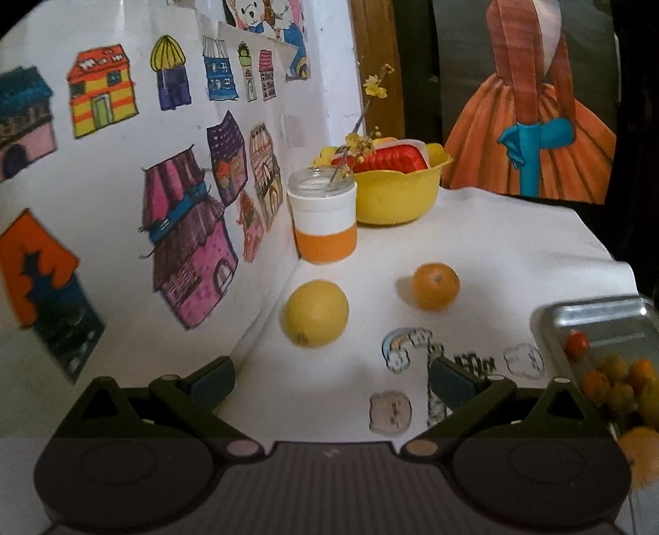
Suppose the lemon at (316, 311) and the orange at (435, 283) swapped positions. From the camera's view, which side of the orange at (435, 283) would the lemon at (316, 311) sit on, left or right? right
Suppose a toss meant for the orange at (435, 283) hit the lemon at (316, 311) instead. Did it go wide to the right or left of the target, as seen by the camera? left
